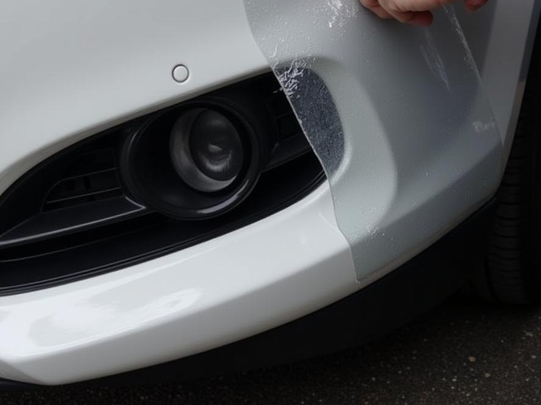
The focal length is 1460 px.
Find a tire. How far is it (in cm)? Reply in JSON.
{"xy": [530, 167], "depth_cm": 211.3}
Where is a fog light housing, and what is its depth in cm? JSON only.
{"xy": [193, 159], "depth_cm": 180.3}
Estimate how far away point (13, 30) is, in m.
1.645
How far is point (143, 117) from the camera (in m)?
1.732
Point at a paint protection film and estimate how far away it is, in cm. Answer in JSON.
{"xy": [374, 103], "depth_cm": 177.7}
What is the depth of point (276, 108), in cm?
181.6
